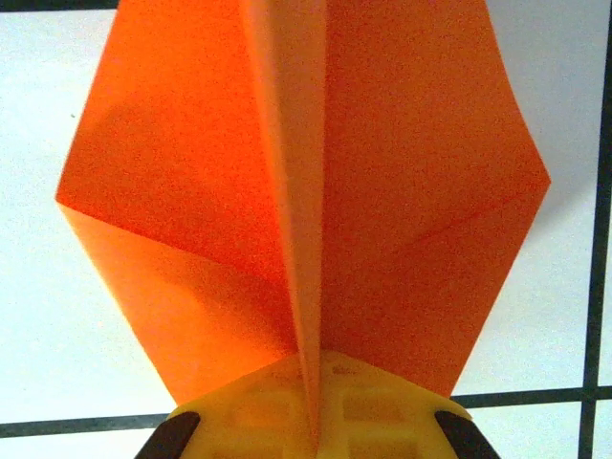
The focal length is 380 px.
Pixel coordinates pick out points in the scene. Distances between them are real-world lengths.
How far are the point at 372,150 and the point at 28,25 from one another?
79 millimetres

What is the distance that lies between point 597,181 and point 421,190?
47mm

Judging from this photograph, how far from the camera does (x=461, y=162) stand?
82mm

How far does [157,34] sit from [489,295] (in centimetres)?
9.6

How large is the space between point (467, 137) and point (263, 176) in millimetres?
45

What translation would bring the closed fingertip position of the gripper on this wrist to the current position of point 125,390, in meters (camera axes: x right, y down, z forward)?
(-0.048, 0.005, 0.002)

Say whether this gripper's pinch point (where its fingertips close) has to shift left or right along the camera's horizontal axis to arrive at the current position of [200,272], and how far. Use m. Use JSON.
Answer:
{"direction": "left", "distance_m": 0.025}

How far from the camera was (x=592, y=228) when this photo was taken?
3.64 inches

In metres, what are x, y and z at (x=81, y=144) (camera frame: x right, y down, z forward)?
(-0.049, -0.019, 0.082)

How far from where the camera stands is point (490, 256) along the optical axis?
0.287ft

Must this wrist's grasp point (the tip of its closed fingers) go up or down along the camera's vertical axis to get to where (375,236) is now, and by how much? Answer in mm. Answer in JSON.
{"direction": "up", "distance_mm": 34}

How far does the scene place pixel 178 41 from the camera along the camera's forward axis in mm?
80

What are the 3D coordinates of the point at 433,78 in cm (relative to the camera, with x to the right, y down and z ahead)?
(2.7, -3.3, 8.0)

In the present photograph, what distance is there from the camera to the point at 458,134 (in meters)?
0.081

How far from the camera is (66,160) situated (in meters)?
0.083

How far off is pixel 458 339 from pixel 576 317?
3.3cm

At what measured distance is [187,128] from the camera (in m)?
0.081

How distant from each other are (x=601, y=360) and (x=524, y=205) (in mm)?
50

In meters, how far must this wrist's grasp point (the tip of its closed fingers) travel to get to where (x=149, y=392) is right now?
0.042

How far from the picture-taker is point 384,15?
78 millimetres

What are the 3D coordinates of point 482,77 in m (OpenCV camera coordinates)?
(0.038, -0.034, 0.081)

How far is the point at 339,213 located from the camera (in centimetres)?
8.0
